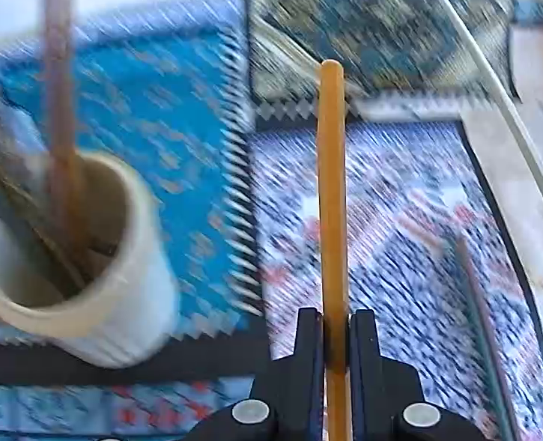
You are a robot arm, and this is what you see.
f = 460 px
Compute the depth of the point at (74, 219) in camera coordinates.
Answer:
21.5 centimeters
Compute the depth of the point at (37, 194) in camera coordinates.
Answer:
20.5 centimeters
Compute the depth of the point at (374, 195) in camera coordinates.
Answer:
30.5 centimeters
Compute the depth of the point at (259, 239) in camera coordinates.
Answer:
28.9 centimeters
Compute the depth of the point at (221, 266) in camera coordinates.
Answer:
28.0 centimeters
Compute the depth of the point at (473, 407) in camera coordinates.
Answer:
23.2 centimeters
